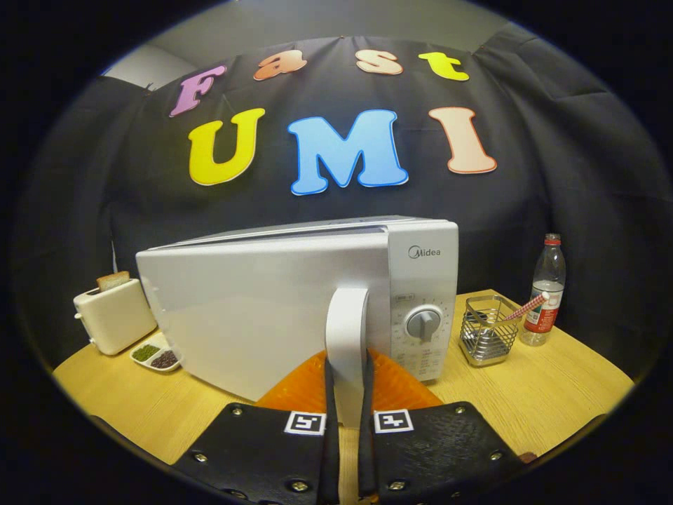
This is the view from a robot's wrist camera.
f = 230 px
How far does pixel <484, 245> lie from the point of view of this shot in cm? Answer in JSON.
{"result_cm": 52.5}
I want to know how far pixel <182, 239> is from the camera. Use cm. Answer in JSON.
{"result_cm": 66.3}
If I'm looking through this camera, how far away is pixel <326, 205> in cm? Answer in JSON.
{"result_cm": 62.6}
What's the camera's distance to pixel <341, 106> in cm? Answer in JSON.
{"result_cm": 60.4}
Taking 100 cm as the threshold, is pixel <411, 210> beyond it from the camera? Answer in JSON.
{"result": false}
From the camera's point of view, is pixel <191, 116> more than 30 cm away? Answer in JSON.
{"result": true}
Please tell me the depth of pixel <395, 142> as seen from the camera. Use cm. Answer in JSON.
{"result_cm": 58.6}
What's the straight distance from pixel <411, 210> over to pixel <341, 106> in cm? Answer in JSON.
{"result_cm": 45.4}
